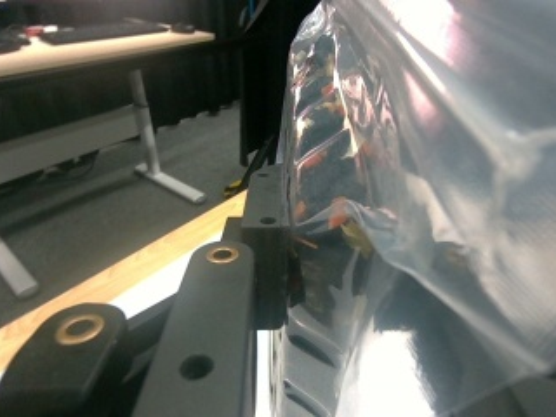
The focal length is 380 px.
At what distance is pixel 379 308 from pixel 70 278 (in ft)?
5.120

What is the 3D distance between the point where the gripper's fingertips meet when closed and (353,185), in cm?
2.5

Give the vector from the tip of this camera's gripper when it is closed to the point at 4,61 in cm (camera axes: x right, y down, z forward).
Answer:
(-74.8, -39.6, 92.5)

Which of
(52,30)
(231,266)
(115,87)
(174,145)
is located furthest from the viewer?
(174,145)

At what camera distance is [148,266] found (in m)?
0.495

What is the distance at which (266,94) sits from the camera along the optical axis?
1598 millimetres

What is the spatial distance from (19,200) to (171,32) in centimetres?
110.8

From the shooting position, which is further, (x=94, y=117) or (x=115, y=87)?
(x=115, y=87)

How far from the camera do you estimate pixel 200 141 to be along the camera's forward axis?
2.388 metres

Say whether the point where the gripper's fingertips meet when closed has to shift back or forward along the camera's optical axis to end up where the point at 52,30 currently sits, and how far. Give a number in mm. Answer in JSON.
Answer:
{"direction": "forward", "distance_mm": 1273}

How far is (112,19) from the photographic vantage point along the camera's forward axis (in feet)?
5.570

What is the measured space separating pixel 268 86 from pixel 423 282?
1.590 m

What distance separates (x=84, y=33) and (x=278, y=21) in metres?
0.684

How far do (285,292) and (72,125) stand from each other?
181.3cm

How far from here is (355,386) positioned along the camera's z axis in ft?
0.288

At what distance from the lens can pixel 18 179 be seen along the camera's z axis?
1880mm

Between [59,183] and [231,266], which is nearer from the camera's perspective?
[231,266]

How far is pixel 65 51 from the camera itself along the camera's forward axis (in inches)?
45.76

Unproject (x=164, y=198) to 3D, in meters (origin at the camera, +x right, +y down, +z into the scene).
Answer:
(-0.552, -0.046, 1.860)

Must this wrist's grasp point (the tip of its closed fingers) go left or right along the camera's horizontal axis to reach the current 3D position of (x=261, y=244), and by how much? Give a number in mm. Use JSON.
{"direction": "left", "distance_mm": 18}

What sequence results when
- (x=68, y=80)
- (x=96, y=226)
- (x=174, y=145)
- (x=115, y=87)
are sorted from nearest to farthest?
(x=68, y=80) < (x=96, y=226) < (x=115, y=87) < (x=174, y=145)

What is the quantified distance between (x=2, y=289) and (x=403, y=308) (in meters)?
1.676

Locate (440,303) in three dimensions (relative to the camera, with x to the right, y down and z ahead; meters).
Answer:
(0.031, 0.018, 0.070)

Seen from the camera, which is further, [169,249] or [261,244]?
[169,249]

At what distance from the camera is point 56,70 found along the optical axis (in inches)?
39.01

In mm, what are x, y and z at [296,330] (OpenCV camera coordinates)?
(4, 30, 91)

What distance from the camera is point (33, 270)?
1.445m
